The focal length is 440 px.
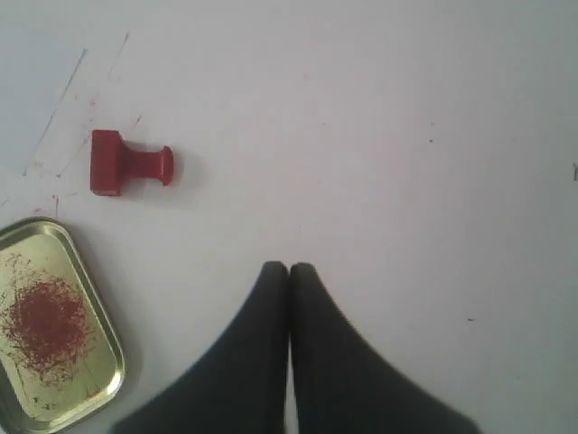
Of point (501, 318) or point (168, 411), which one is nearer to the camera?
point (168, 411)

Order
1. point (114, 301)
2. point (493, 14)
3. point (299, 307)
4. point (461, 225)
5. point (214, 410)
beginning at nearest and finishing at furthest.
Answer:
point (214, 410) < point (299, 307) < point (114, 301) < point (461, 225) < point (493, 14)

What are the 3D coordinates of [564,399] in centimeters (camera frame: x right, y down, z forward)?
(19.2, 13.9, 31.0)

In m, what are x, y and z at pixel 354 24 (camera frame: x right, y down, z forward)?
(0.053, -0.138, 0.357)

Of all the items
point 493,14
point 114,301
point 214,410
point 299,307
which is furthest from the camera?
point 493,14

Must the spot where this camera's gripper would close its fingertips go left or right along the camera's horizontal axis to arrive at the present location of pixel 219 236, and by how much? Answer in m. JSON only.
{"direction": "left", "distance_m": 0.048}

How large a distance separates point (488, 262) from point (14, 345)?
33.0 cm

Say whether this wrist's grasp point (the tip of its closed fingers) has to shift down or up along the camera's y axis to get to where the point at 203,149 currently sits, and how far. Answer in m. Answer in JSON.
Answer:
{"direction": "up", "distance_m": 0.068}

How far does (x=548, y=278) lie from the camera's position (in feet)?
1.071

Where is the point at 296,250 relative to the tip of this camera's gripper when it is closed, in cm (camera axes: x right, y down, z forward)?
(0.7, 0.5, 20.0)

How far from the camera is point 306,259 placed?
0.319 metres

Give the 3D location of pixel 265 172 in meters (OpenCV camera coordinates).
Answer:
(-0.016, -0.019, 0.330)

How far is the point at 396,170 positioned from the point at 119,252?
0.688ft

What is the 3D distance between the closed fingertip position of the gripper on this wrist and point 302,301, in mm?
20

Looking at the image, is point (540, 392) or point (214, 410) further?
point (540, 392)

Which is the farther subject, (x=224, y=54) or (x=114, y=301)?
(x=224, y=54)

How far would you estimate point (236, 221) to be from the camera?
1.055 feet

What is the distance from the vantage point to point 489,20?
1.193 feet

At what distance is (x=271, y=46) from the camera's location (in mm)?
350

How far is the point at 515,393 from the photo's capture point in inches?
12.17

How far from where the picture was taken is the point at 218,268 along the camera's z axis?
12.37 inches

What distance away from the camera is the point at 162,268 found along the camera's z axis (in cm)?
31.2

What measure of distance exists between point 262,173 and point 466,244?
159 millimetres

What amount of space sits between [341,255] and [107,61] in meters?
0.228

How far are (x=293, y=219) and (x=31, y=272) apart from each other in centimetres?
18.3

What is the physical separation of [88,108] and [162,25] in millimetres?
85

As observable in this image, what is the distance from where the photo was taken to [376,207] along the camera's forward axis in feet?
1.081
